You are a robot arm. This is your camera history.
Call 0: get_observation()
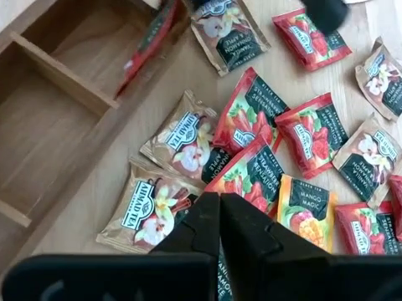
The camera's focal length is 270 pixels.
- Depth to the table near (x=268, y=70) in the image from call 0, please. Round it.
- 26 centimetres
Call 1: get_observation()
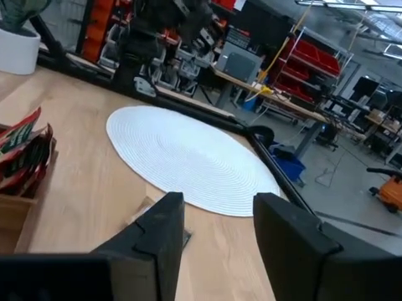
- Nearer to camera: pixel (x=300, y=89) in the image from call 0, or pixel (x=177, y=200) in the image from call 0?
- Pixel (x=177, y=200) in the image from call 0
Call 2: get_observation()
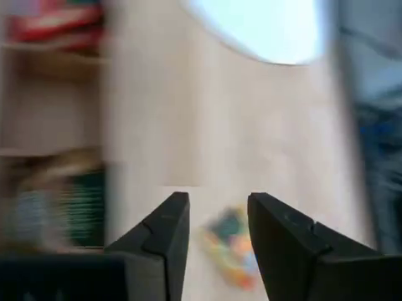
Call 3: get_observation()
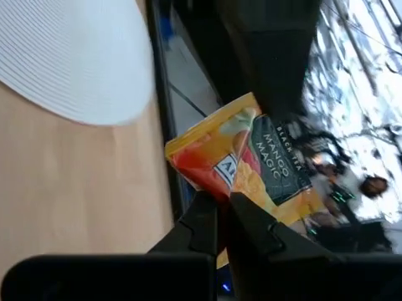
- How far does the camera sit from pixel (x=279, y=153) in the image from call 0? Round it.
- 24 centimetres
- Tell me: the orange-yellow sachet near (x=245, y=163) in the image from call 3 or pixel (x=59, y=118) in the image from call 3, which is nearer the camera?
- The orange-yellow sachet near (x=245, y=163) in the image from call 3
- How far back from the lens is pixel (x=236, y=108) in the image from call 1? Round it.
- 393 centimetres
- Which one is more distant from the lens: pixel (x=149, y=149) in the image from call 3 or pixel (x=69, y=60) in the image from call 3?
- Pixel (x=149, y=149) in the image from call 3
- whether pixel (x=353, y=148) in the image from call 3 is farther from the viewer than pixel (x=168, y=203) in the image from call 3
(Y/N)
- Y
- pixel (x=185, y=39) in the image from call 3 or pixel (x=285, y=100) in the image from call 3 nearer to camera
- Pixel (x=285, y=100) in the image from call 3
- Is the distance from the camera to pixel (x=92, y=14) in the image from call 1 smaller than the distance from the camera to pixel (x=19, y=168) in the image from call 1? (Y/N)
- N
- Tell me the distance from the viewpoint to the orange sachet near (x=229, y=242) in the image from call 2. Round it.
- 29 centimetres
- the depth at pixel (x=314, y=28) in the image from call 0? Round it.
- 28 centimetres
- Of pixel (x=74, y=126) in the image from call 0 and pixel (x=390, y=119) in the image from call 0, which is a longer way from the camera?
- Pixel (x=390, y=119) in the image from call 0
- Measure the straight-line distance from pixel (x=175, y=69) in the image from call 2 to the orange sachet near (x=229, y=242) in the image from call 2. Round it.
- 20 centimetres
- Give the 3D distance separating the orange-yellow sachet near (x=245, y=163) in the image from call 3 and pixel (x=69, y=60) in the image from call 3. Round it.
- 26 centimetres
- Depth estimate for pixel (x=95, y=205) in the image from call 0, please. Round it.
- 19 centimetres
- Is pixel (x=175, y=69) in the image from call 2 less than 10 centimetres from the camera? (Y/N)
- N
